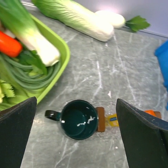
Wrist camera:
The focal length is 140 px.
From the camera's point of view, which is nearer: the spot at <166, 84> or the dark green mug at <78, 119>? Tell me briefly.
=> Looks like the dark green mug at <78, 119>.
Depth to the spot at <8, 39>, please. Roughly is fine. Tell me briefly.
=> 333 mm, roughly.
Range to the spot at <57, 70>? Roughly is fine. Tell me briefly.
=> Close to 378 mm.
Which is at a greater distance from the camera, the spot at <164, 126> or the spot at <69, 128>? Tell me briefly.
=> The spot at <69, 128> is the more distant one.
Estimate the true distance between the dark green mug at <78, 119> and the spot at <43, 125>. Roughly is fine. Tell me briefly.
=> Close to 94 mm.
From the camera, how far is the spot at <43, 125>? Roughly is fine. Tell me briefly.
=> The camera is 362 mm from the spot at <43, 125>.
